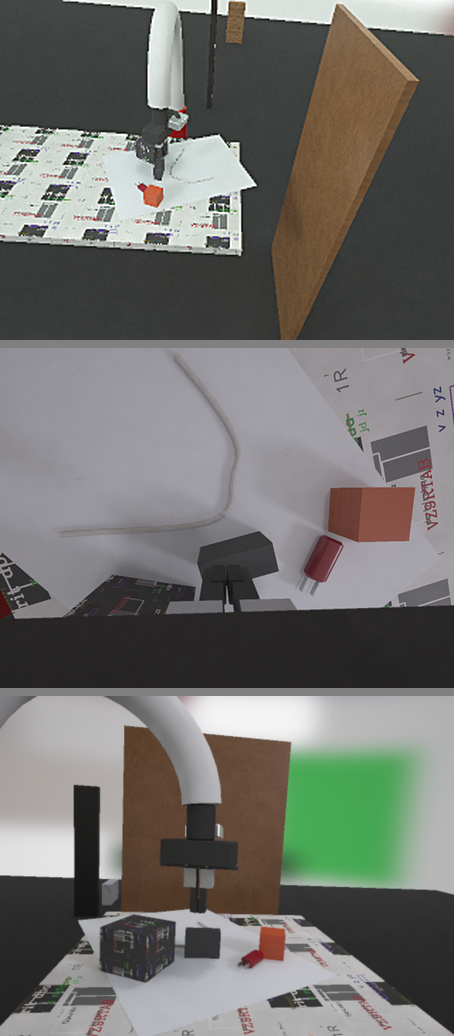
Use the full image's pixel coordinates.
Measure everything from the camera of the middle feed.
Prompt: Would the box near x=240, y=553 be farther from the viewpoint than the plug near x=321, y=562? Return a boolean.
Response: False

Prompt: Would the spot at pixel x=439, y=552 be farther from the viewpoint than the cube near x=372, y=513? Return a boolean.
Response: True

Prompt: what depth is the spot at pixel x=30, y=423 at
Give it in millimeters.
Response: ~178 mm

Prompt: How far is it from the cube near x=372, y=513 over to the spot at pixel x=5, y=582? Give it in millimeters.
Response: ~335 mm

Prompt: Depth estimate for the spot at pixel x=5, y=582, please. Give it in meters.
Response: ~0.196 m

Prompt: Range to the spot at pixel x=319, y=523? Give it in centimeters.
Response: ~20.8 cm

